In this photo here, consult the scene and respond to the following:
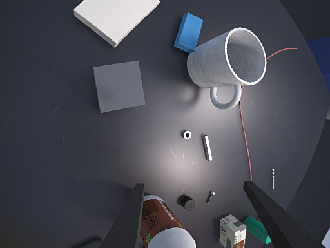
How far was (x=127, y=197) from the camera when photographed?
0.303 meters

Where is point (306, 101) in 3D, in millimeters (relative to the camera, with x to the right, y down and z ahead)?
(419, -73, 464)

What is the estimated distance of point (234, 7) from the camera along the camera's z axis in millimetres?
345

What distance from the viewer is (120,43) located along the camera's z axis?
10.86 inches

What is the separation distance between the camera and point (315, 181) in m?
1.788

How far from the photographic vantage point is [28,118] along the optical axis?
23.7 cm

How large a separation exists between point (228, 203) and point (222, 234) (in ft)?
0.246

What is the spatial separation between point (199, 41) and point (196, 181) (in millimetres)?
257

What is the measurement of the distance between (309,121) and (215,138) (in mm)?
381

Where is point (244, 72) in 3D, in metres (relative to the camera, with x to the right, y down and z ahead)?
(0.129, -0.084, 0.289)

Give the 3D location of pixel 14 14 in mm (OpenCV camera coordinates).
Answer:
(-238, -179, 207)

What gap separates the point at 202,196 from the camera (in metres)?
0.357

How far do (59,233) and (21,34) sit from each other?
13.25 inches

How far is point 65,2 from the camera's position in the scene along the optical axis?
0.774 feet

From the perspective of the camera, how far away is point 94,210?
0.285 metres

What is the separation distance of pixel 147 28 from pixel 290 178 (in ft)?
1.772

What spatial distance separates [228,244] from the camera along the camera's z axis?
35.3cm
